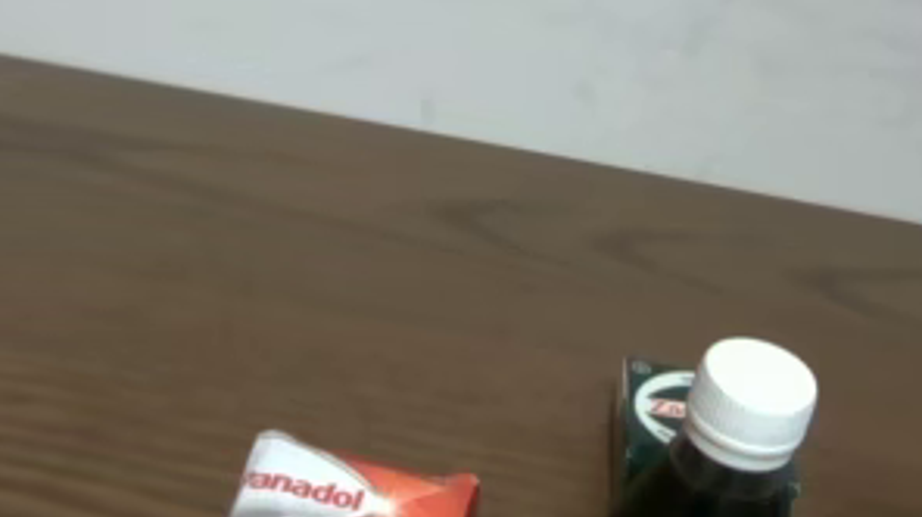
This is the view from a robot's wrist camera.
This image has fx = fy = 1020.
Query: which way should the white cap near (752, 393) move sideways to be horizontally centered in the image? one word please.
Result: left
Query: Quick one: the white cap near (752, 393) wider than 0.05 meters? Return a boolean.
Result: false
